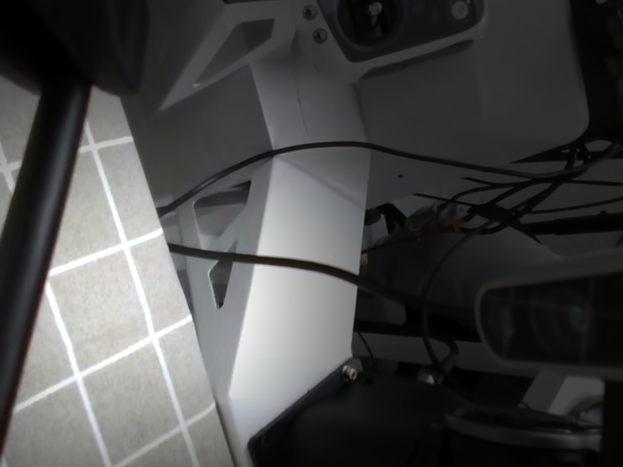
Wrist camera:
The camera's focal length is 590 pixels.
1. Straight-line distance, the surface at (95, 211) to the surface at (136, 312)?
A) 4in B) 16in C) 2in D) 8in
C) 2in
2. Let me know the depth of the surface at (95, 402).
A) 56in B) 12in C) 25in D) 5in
B) 12in
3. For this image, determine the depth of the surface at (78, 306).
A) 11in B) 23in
A) 11in
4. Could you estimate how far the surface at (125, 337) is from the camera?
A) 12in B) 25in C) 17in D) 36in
A) 12in
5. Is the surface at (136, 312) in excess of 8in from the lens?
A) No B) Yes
B) Yes
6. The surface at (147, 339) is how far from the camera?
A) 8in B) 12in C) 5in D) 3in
B) 12in
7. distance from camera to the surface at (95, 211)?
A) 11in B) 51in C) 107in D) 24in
A) 11in
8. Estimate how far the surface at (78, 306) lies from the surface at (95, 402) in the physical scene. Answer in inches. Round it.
2in
